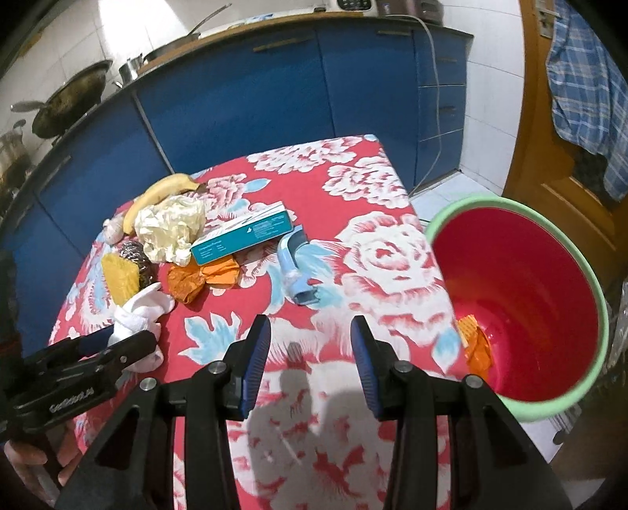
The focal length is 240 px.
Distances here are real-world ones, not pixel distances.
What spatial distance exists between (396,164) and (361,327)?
904 millimetres

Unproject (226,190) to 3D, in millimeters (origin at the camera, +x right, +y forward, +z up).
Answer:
(-121, 315, 98)

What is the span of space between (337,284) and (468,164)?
127.5 centimetres

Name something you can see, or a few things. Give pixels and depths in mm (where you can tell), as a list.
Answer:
- red bin (522, 220)
- orange scrap (477, 345): 293 mm

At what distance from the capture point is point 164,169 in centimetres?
49.0

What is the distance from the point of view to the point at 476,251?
27.0 centimetres

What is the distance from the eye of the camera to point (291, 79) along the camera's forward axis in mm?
486

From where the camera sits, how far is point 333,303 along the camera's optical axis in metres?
0.171

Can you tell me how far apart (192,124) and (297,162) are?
348 mm

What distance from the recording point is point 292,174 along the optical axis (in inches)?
11.86

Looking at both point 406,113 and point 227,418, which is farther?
point 406,113

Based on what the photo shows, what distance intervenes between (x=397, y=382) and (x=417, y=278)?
11.2 cm

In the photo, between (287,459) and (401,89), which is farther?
(401,89)

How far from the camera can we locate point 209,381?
6.9 centimetres

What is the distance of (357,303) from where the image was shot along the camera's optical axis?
16.7 cm

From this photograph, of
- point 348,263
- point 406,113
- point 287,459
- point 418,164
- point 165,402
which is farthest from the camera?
point 418,164

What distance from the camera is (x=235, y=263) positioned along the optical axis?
7.94 inches

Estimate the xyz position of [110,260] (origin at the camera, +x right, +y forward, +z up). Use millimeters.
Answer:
(-220, 195, -1)
